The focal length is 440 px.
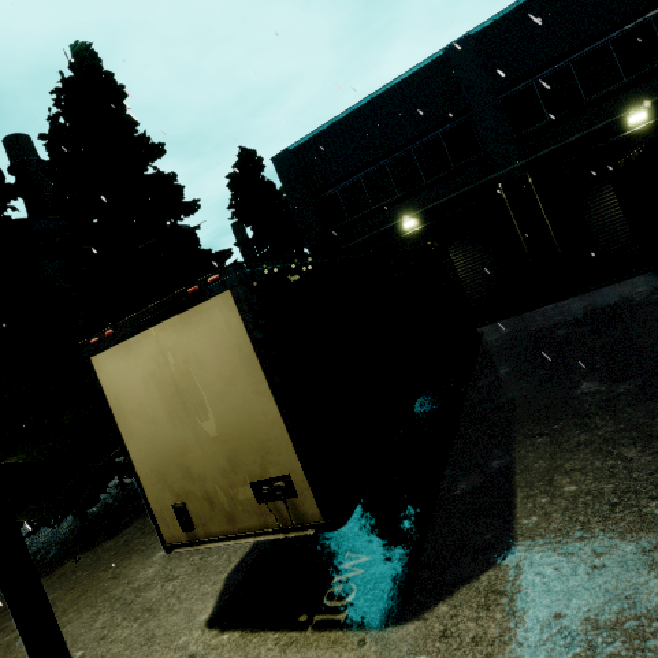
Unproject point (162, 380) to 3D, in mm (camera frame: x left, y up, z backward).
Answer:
(1734, -528, -4404)

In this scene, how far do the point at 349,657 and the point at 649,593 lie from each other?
2.46m

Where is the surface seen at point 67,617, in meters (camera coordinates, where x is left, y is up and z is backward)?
(4.11, -4.50, -6.71)

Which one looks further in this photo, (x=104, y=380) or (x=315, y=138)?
(x=315, y=138)

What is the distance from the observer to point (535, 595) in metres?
3.91

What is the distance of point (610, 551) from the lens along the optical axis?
408 cm

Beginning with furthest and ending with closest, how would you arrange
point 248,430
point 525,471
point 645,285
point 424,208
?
point 424,208, point 645,285, point 525,471, point 248,430

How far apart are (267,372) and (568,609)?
306 cm

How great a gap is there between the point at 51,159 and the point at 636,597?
949 inches

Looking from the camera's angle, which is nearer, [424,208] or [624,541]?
[624,541]

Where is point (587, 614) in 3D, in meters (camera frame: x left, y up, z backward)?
(-1.96, -2.18, -3.56)

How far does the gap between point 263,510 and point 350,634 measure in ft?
4.60

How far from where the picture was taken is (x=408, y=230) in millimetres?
18016

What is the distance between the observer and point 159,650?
5059 millimetres

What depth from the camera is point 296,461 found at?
3982 millimetres

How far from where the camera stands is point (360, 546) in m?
5.63

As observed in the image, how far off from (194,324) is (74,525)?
36.7 feet

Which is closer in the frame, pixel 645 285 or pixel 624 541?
pixel 624 541

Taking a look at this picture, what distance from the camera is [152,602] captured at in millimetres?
6187

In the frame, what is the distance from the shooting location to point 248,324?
389cm

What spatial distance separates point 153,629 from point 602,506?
5441 mm

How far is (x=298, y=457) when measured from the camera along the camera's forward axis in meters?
3.96

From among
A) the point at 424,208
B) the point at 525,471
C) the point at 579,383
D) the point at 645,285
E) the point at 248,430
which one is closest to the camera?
the point at 248,430
